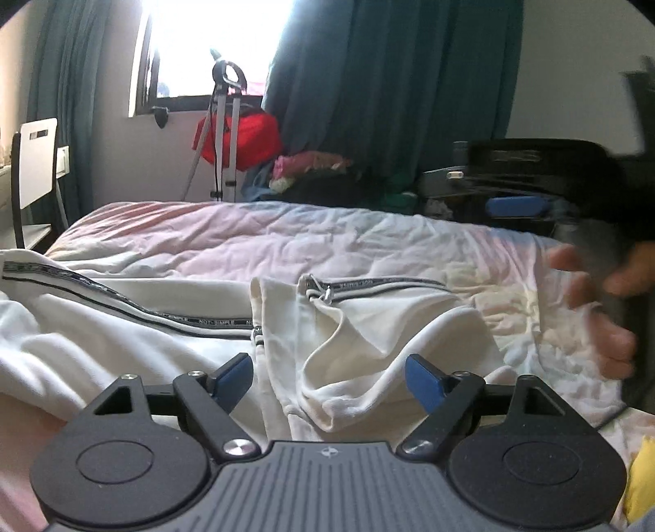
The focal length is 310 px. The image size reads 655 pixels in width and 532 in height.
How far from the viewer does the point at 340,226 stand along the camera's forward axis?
0.665 m

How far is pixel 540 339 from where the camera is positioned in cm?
44.8

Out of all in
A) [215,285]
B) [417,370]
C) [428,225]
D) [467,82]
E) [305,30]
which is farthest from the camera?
[467,82]

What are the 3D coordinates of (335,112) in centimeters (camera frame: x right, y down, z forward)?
(1.9, -95.2, 148.4)

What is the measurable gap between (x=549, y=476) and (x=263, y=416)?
23.1 centimetres

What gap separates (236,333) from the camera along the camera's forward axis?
0.330 metres

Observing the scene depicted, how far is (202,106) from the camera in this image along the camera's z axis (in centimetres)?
141.1

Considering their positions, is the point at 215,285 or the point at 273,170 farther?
the point at 273,170

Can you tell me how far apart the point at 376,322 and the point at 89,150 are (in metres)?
1.995

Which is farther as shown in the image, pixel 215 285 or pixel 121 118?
pixel 121 118

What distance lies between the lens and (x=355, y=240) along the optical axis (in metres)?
0.629

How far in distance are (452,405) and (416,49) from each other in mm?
1940

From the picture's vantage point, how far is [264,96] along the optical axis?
53.98 inches

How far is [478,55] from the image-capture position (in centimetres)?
133.2

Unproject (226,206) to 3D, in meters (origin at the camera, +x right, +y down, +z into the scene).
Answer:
(-0.243, -0.182, 0.659)

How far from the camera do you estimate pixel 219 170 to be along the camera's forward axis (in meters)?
1.114

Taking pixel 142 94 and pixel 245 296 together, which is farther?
pixel 142 94

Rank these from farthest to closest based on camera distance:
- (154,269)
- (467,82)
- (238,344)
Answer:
(467,82)
(154,269)
(238,344)

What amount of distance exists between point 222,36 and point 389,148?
1244mm

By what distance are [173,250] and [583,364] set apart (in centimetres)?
75.9

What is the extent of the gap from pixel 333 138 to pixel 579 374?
159.5cm

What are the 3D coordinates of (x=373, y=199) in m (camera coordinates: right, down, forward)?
(0.180, -0.372, 1.267)

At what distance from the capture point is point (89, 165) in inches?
51.87
